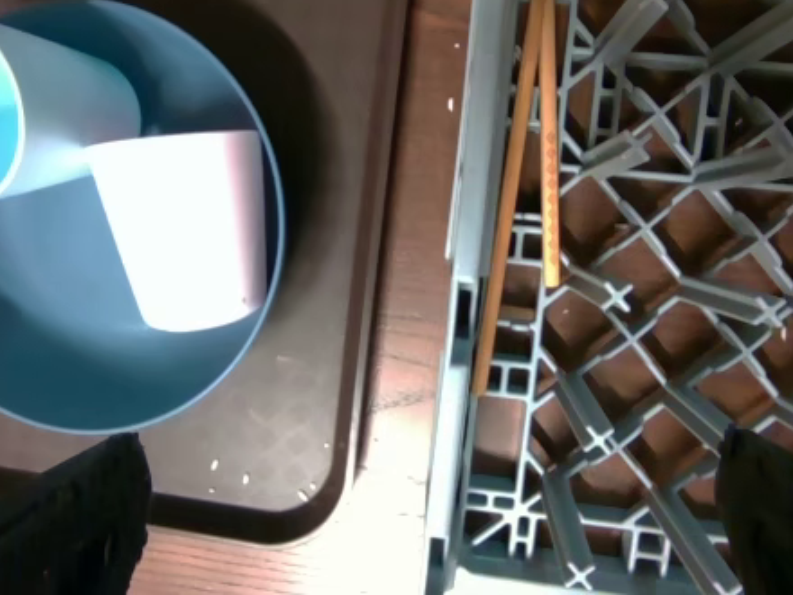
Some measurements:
Q: Measuring the pink cup's sideways offset from the gripper along the camera's right-to-left axis, is it positive or negative?
A: positive
Q: If the camera swivels sideways, in which direction, right or left, does the pink cup get centred before it is lost?
A: left
